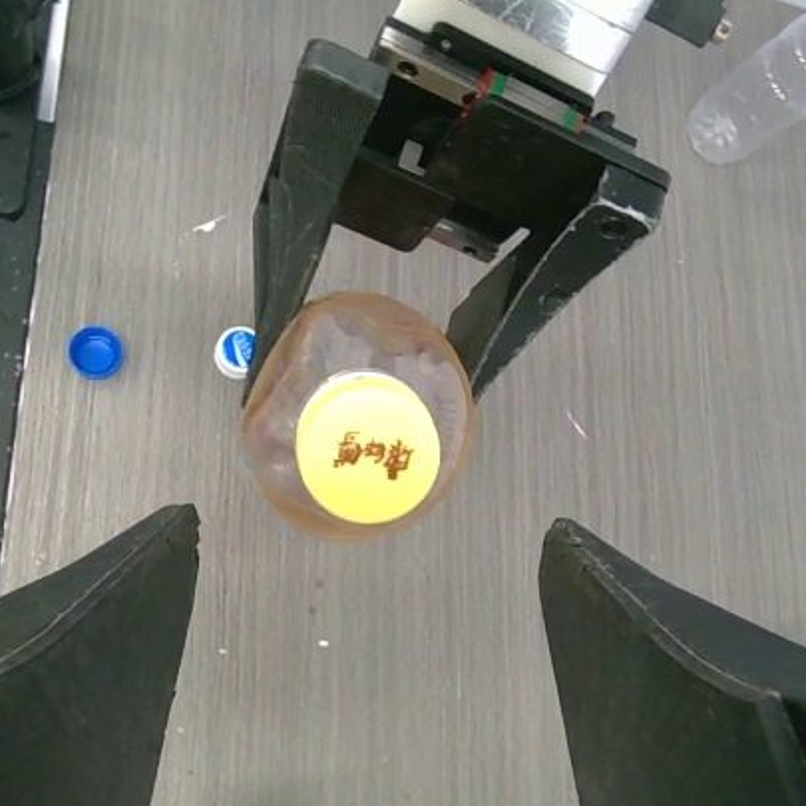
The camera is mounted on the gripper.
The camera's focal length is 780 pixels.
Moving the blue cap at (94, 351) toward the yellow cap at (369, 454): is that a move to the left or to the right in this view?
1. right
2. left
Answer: 1. right
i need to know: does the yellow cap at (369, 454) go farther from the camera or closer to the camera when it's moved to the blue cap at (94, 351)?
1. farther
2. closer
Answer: 1. farther
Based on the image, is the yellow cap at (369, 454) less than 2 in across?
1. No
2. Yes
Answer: 2. Yes
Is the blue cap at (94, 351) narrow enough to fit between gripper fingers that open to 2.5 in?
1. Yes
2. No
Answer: 1. Yes
